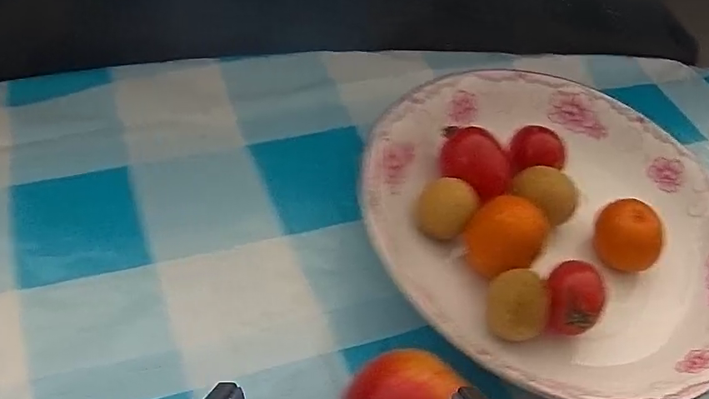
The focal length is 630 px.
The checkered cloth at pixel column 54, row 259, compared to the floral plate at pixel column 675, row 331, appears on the left side in the image.
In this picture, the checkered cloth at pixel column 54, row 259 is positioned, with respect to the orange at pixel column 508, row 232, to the left.
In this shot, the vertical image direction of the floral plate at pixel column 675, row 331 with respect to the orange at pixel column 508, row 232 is down.
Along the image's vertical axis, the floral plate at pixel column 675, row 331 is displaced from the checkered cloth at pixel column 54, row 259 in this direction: down.
